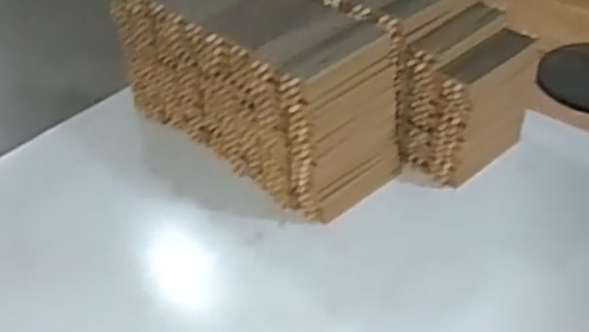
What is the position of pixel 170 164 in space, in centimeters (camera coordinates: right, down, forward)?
(-26.3, -0.4, 157.5)

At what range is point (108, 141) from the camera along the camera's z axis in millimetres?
1647

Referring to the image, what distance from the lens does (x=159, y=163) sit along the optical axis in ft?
5.20

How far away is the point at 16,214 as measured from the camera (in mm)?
1519

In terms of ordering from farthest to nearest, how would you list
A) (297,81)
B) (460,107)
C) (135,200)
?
1. (135,200)
2. (460,107)
3. (297,81)

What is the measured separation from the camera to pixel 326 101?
125.4 cm

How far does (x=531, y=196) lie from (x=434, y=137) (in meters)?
0.21

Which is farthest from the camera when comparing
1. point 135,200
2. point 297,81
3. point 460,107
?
point 135,200

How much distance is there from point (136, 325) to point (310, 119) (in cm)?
46.3

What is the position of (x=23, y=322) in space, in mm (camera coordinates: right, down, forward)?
(-476, 275, 1291)

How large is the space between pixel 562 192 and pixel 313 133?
1.693 ft

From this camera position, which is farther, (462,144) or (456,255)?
(462,144)

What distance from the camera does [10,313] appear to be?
130.6cm

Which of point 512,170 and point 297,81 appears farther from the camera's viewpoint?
point 512,170

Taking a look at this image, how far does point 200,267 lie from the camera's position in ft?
4.44

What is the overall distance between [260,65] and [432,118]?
1.196ft

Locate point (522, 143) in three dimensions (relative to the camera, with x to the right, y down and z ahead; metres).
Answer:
(0.468, -0.046, 1.568)

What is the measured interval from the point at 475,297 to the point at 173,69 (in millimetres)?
746

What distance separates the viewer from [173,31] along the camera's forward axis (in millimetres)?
1444

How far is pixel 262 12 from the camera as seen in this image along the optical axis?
1.46 metres

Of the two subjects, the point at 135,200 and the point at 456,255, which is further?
the point at 135,200

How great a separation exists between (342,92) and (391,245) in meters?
0.27

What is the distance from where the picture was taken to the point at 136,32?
1.57 metres
